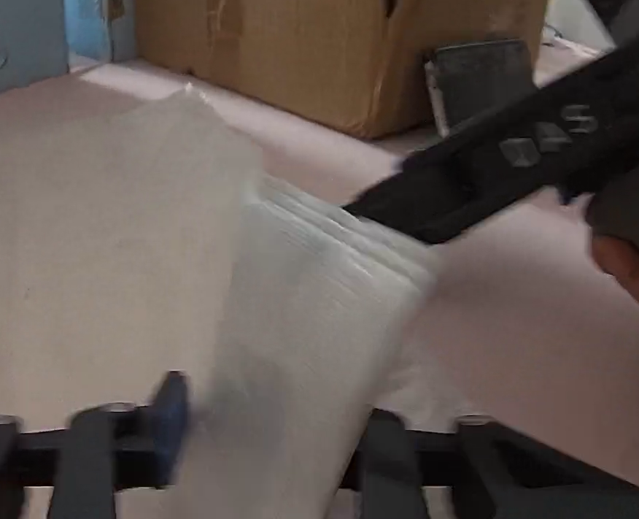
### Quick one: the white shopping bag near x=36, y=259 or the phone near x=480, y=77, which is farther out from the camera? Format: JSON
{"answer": "phone"}

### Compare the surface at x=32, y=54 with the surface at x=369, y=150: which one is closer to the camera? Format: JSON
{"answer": "surface at x=369, y=150"}

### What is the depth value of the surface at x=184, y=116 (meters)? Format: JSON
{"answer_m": 0.390}

